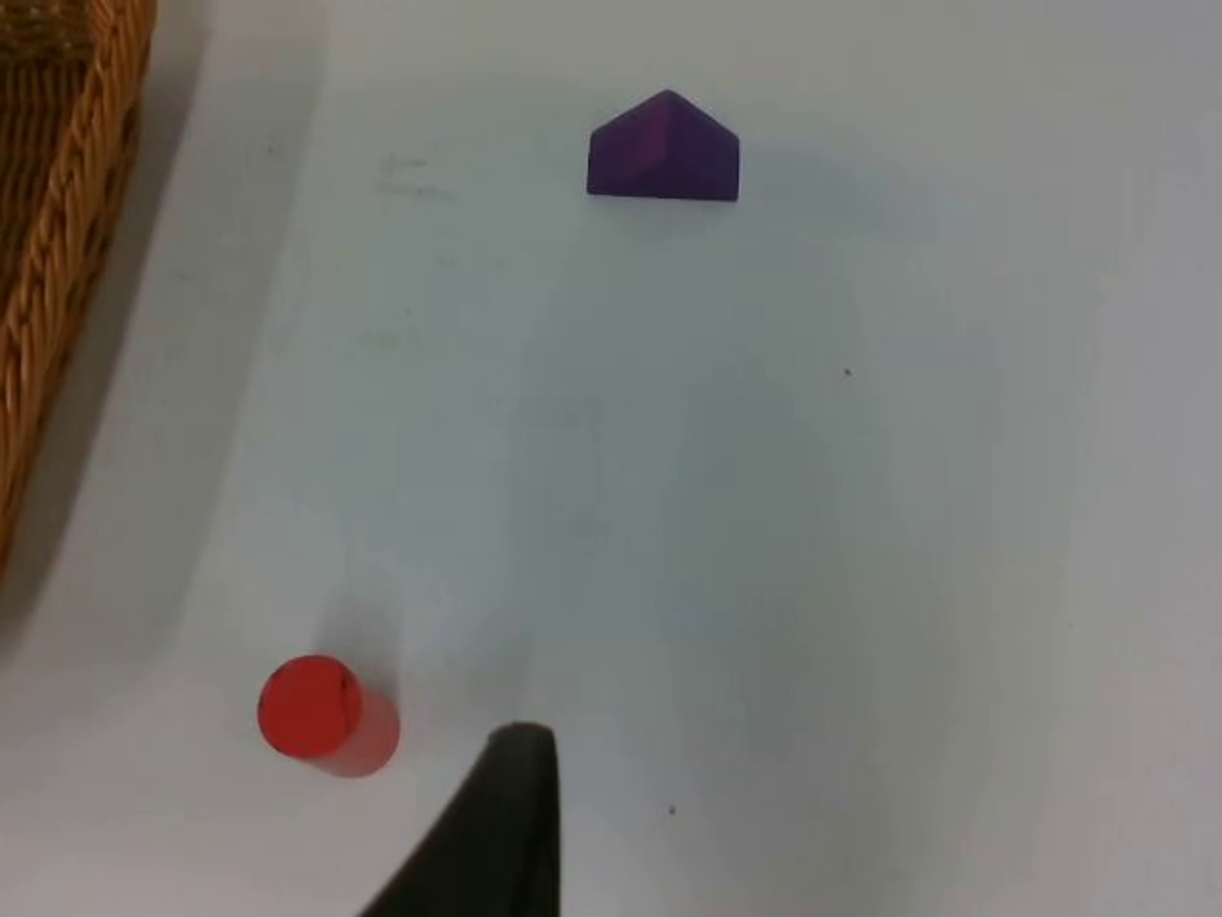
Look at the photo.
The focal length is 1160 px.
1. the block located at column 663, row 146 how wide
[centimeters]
I'd estimate 4.1 cm.
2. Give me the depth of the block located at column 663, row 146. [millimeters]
Close to 426 mm.
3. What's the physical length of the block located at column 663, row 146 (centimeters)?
It's about 5.8 cm long.
